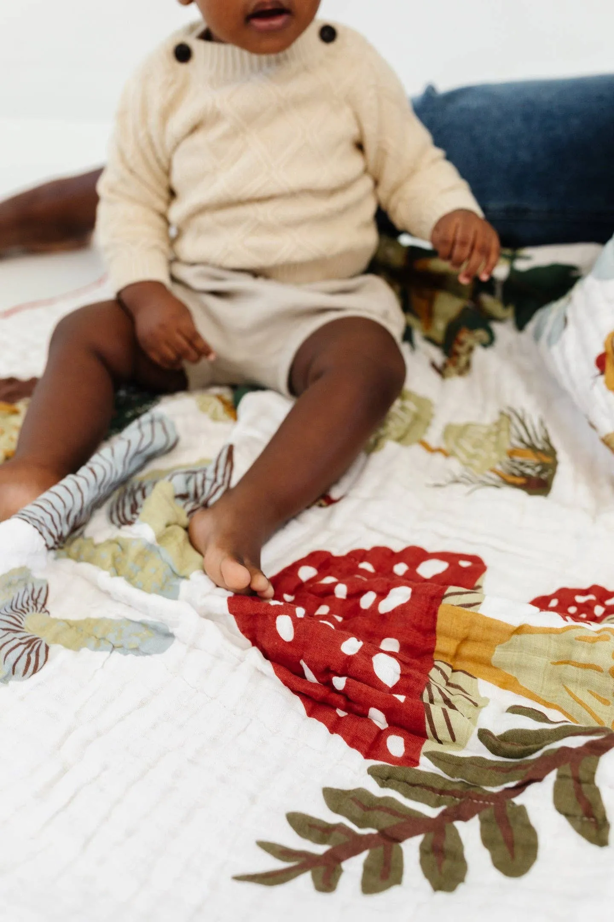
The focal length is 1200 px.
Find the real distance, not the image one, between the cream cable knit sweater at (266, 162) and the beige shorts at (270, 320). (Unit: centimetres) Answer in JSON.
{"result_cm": 13.1}
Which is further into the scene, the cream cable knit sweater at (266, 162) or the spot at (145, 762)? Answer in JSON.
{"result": "cream cable knit sweater at (266, 162)"}
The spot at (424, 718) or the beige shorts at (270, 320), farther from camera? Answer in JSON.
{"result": "beige shorts at (270, 320)"}
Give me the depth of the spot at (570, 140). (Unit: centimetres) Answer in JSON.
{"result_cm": 108.2}
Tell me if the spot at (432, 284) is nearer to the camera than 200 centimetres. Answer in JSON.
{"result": true}
